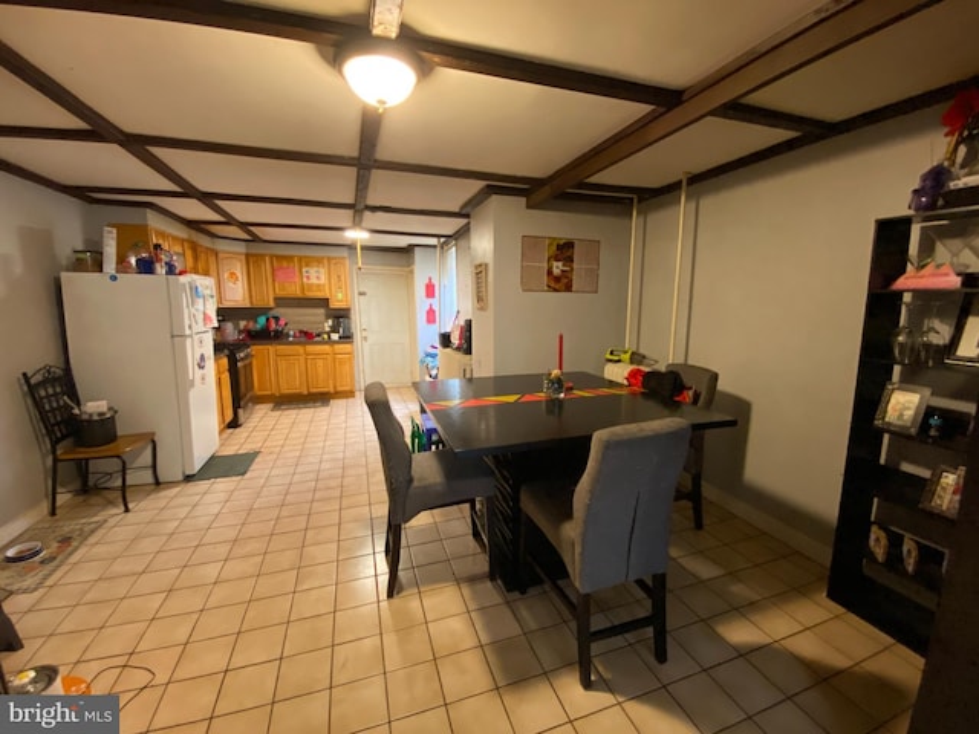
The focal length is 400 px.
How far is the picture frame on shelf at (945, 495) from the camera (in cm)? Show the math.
Endpoints: (961, 465), (945, 517)
Real size ≈ 21.7 cm
Size in pixels = sqrt((961 - 945)^2 + (517 - 465)^2) = 54 px
Distance = focal length * real size / size in pixels = 400 * 21.7 / 54 = 160.7 cm
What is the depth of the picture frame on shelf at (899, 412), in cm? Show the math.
Endpoints: (909, 384), (894, 432)
Real size ≈ 21.3 cm
Size in pixels = sqrt((909 - 894)^2 + (432 - 384)^2) = 50 px
Distance = focal length * real size / size in pixels = 400 * 21.3 / 50 = 170.4 cm
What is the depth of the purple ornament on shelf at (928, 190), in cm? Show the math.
Endpoints: (946, 162), (914, 212)
Real size ≈ 22.7 cm
Size in pixels = sqrt((946 - 914)^2 + (212 - 162)^2) = 59 px
Distance = focal length * real size / size in pixels = 400 * 22.7 / 59 = 153.9 cm
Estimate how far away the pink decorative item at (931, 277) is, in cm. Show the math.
Endpoints: (892, 283), (962, 282)
Real size ≈ 27.1 cm
Size in pixels = sqrt((962 - 892)^2 + (283 - 282)^2) = 70 px
Distance = focal length * real size / size in pixels = 400 * 27.1 / 70 = 154.9 cm
